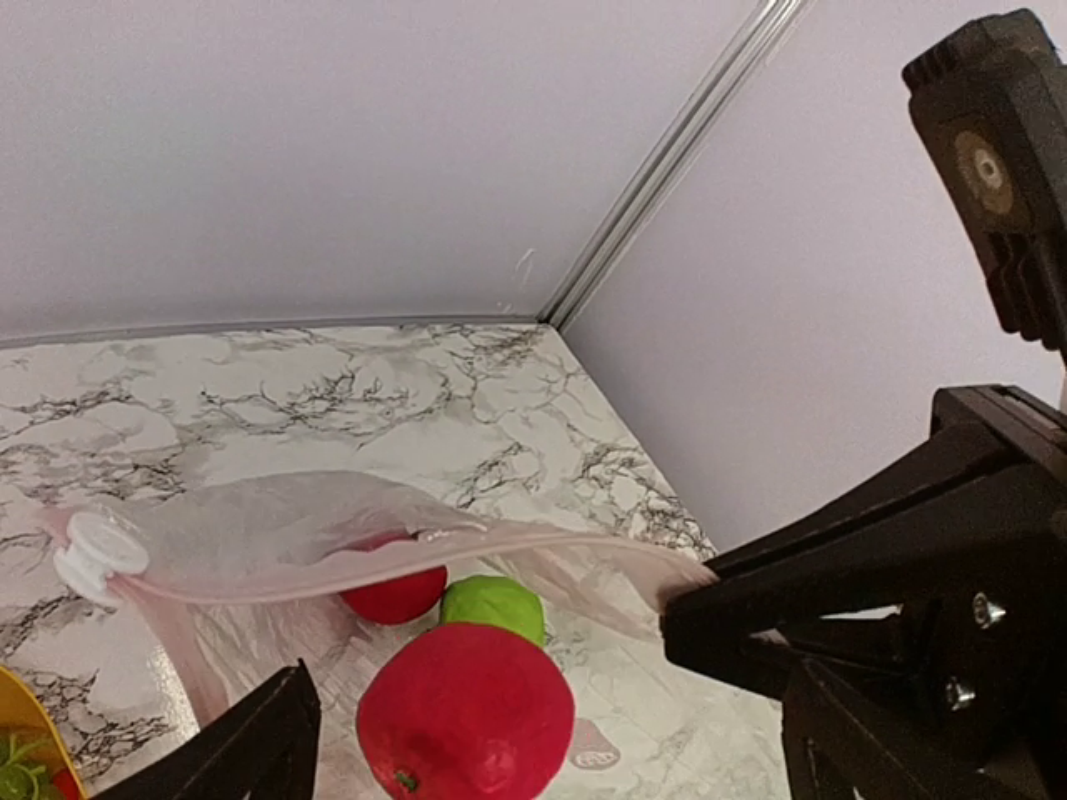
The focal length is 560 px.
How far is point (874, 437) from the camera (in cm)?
51.0
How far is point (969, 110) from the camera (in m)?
0.061
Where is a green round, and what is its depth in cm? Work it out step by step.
Position in the image: (497, 600)
Edges: (445, 593), (543, 616)
Size in the image = √((543 − 445)² + (616 − 593)²) = 101 px
Physical size ≈ 6.5 cm
Depth = focal length × physical size ÷ size in the image = 560 × 6.5 ÷ 101 = 36.0 cm
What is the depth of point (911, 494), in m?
0.090
